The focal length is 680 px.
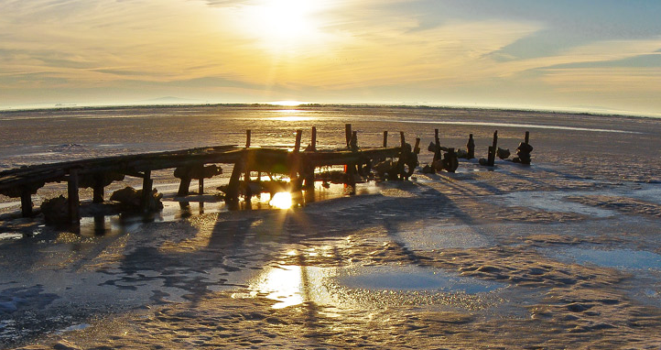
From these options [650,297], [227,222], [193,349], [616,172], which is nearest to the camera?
[193,349]

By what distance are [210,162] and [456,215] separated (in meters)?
9.38

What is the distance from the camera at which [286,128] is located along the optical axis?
71252mm

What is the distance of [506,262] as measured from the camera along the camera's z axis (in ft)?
45.2

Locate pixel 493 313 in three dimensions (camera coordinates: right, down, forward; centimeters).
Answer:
(248, 212, 1041)

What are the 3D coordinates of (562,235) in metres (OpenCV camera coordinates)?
(5.65, 1.51, 16.94)

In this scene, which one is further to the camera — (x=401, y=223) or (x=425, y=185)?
(x=425, y=185)

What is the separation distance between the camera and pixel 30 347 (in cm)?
824

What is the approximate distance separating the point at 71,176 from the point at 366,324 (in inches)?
474

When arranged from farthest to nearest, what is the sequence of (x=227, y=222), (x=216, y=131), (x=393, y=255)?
(x=216, y=131) > (x=227, y=222) > (x=393, y=255)

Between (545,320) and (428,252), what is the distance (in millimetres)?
4753

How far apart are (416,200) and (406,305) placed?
44.8 ft

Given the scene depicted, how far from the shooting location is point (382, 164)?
108 ft

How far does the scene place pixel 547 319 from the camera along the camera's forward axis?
10.2 metres

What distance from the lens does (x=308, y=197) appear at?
82.0 ft

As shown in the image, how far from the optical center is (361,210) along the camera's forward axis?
21060 millimetres

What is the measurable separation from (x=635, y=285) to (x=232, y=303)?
285 inches

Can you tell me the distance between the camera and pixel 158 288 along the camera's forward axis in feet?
37.2

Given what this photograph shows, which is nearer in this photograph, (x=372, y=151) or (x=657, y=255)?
(x=657, y=255)

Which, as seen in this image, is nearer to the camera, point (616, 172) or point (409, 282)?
point (409, 282)

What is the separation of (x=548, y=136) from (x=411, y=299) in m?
62.5

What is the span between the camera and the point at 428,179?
106ft

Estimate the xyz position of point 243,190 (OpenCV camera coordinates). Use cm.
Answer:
(-325, 58, 2527)
